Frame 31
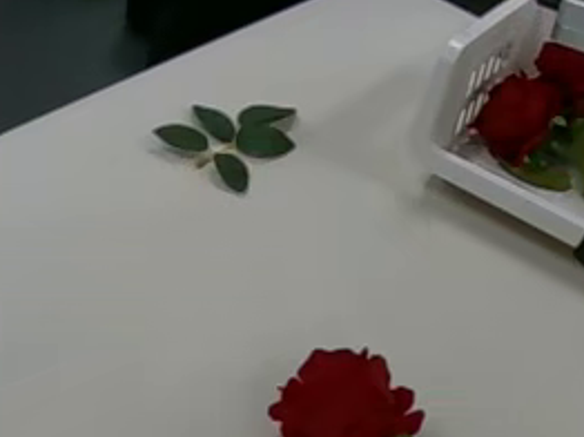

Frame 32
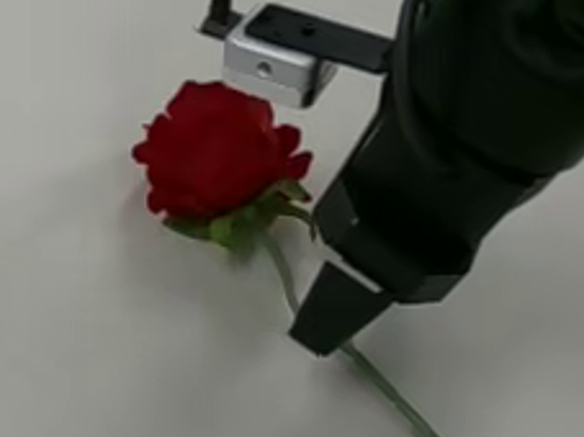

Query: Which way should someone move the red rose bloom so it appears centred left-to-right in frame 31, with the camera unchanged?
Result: left
